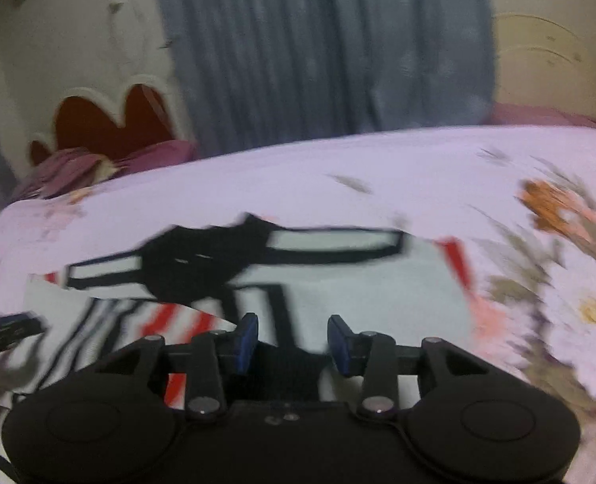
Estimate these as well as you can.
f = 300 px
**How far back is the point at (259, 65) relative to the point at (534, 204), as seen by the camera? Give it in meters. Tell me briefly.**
Close to 0.951 m.

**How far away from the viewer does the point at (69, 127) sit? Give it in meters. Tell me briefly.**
It's 1.370 m away.

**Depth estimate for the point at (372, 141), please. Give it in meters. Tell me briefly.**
Close to 0.418 m.

